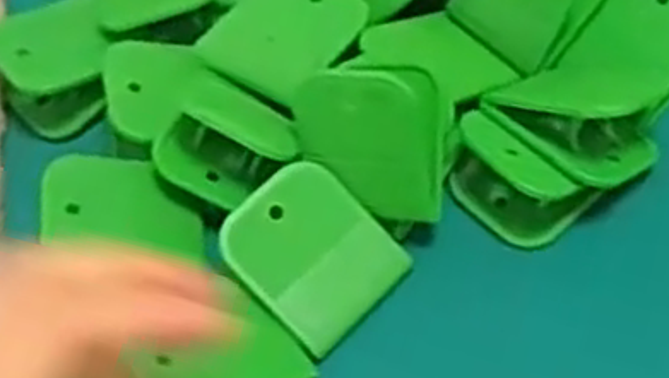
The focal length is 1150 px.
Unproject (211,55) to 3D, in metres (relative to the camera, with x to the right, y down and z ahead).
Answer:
(-0.045, -0.049, 0.431)

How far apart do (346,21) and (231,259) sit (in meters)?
0.107

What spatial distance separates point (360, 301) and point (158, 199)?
0.085 m

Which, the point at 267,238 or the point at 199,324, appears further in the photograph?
the point at 267,238

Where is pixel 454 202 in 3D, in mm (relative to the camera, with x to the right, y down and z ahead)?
(43, 5, 412)

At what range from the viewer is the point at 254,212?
39.4 cm

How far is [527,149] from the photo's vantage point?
1.293ft

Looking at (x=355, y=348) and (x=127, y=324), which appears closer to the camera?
(x=127, y=324)

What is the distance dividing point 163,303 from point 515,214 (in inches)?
6.63

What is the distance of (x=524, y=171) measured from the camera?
39.3 cm

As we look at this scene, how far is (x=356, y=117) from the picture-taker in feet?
1.267

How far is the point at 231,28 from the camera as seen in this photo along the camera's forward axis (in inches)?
17.17

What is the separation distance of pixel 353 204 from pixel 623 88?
11.0cm

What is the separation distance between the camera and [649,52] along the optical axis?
0.419 metres

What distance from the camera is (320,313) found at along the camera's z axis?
1.280ft

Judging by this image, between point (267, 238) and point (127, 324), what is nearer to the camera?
point (127, 324)

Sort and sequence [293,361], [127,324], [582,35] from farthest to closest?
[582,35], [293,361], [127,324]

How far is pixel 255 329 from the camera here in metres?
0.383

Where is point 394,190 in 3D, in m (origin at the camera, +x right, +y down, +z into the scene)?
(0.020, 0.001, 0.392)

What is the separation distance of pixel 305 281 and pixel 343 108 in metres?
0.059

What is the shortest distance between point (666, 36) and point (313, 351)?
173 millimetres

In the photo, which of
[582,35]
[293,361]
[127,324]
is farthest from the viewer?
[582,35]

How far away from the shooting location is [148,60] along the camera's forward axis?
1.418ft
